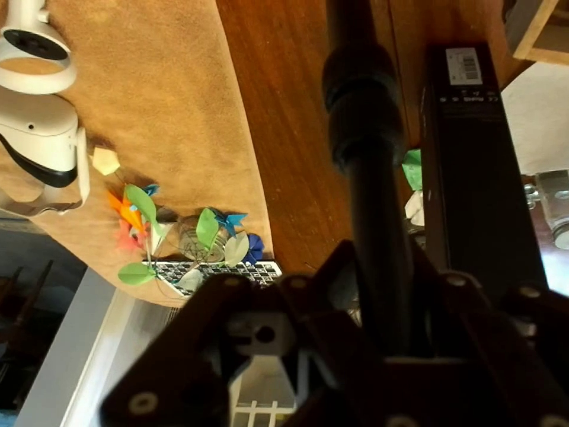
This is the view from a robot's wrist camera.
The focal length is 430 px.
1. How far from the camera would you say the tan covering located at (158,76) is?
0.552 meters.
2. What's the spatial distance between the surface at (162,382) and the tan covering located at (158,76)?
0.527 meters.
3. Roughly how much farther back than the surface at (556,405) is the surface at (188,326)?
0.032 meters.
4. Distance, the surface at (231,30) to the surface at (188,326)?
0.456 meters.
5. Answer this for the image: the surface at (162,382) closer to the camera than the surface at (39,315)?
Yes.
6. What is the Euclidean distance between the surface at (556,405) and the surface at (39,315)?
3.467 meters.
